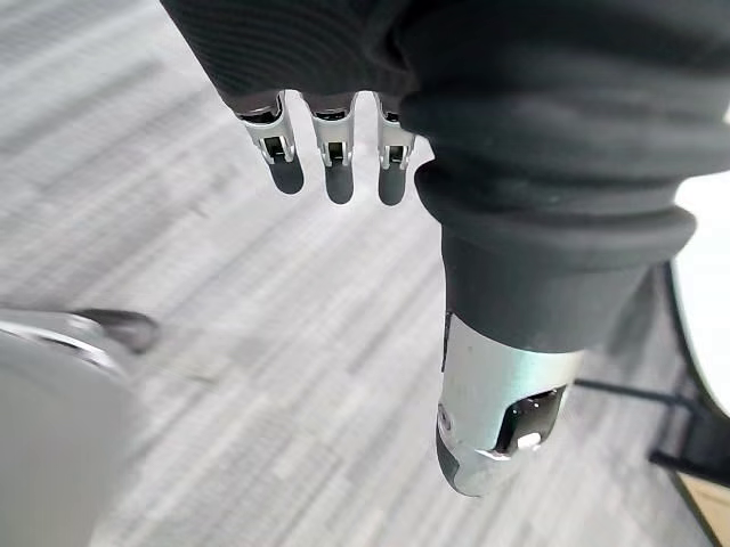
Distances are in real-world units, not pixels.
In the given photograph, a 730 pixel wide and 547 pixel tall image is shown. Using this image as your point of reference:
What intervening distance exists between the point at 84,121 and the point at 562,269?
2.045ft

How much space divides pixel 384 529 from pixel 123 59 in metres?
0.89

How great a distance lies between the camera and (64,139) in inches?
17.87

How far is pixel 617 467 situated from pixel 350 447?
896 mm

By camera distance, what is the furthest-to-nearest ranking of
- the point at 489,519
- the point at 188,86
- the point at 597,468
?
1. the point at 597,468
2. the point at 489,519
3. the point at 188,86

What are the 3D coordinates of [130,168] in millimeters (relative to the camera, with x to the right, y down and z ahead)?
(-343, -163, 487)

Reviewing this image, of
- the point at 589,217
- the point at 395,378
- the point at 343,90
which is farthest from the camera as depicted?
the point at 395,378

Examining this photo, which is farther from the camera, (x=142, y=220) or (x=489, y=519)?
(x=489, y=519)

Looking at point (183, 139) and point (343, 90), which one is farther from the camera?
point (183, 139)

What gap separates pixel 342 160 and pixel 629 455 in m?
1.33

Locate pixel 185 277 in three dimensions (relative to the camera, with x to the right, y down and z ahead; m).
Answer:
(-0.281, -0.010, 0.514)

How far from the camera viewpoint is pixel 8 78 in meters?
0.43

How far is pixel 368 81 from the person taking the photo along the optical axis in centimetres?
7.9

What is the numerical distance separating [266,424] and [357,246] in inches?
13.49

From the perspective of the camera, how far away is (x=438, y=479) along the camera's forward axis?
73.2cm

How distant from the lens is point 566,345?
0.08 m

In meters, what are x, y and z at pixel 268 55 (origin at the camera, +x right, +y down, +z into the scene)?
(-0.023, -0.050, 0.075)

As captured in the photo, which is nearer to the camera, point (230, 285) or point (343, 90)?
point (343, 90)

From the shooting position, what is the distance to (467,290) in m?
0.08

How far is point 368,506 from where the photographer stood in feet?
2.13

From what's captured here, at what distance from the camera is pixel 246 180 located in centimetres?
55.9

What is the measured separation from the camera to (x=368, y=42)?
64mm

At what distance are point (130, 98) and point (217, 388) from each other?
438mm
